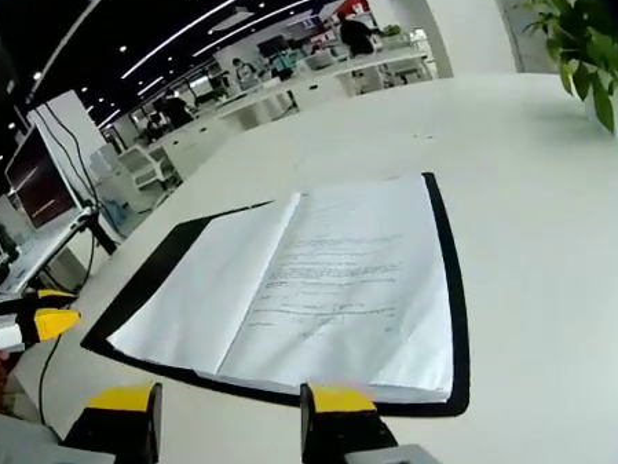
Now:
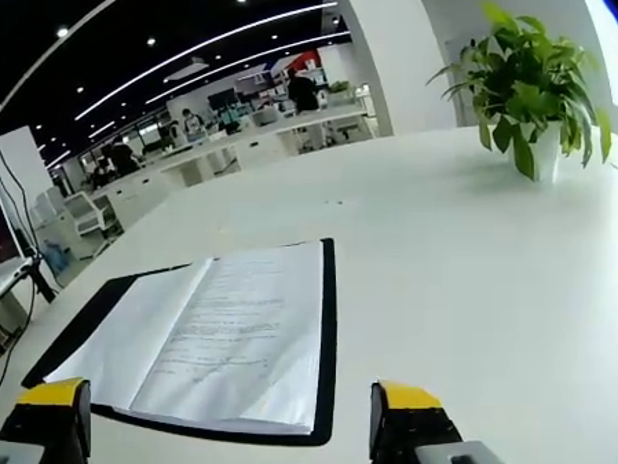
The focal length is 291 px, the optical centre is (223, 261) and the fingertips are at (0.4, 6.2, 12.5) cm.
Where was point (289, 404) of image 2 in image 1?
[429, 364]
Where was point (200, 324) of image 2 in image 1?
[299, 266]
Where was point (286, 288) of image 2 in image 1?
[399, 223]
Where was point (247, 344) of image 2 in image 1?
[362, 289]
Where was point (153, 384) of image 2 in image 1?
[247, 341]
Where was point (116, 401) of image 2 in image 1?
[199, 363]
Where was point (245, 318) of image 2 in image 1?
[355, 258]
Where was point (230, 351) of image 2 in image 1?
[343, 298]
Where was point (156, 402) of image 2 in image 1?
[253, 364]
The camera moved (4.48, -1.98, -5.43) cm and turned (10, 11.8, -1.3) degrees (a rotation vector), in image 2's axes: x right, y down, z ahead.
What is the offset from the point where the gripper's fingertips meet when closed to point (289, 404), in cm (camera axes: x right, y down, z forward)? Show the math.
Same point in image 1: (429, 364)
Lens distortion: too large to triangulate
Depth by eye ≈ 20.5 cm
Right of the camera ≈ 5.2 cm
Down from the camera ≈ 11.3 cm
Offset = (right, down, depth) - fingertips = (5.2, 11.3, 20.5) - (0.4, 6.2, 12.5) = (4.8, 5.1, 8.0) cm
Between the fingers? no
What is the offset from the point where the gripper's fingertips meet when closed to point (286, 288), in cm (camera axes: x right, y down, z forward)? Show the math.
Same point in image 1: (399, 223)
Lens distortion: too large to triangulate
Depth by eye ≈ 35.4 cm
Right of the camera ≈ 7.8 cm
Down from the camera ≈ 3.4 cm
Offset = (right, down, depth) - fingertips = (7.8, 3.4, 35.4) - (0.4, 6.2, 12.5) = (7.4, -2.8, 22.9) cm
Between the fingers? no
